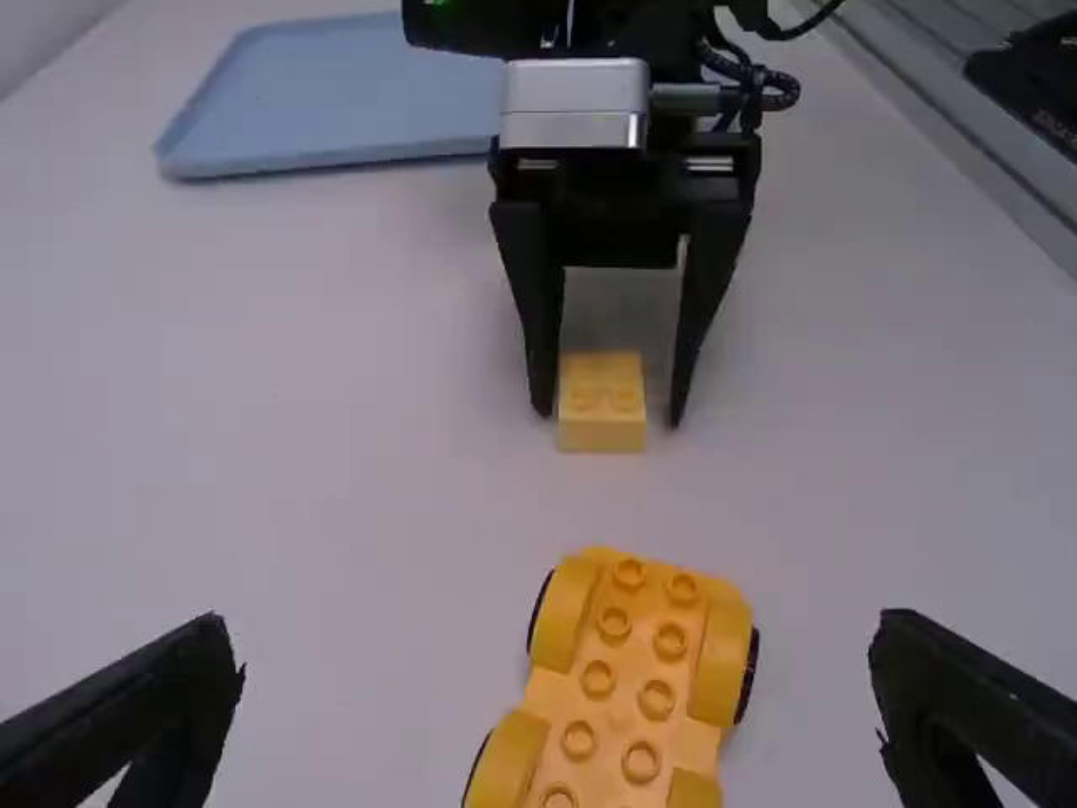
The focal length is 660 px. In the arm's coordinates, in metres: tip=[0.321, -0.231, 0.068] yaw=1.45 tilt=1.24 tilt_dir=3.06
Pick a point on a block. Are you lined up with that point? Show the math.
Block: at (601, 406)
Going straight down, the gripper lands at: (591, 804)
Offset right in the image ≈ 0.009 m
Offset up in the image ≈ 0.134 m
Image right, in the arm's axes = (cos(yaw), sin(yaw)) = (cos(1.45), sin(1.45)) = (0.121, 0.993)
Image up, in the arm's axes = (-sin(yaw), cos(yaw)) = (-0.993, 0.121)
Move = offset right × image right + offset up × image up = 0.009 × (0.121, 0.993) + 0.134 × (-0.993, 0.121) = (-0.132, 0.025) m
Goal = tip + move = (0.321, -0.231) + (-0.132, 0.025) = (0.189, -0.206) m
Distance to move = √((-0.132)² + 0.025²) = 0.134 m
Lined up (within 0.02 m)? 0.134 ≥ 0.02, so no
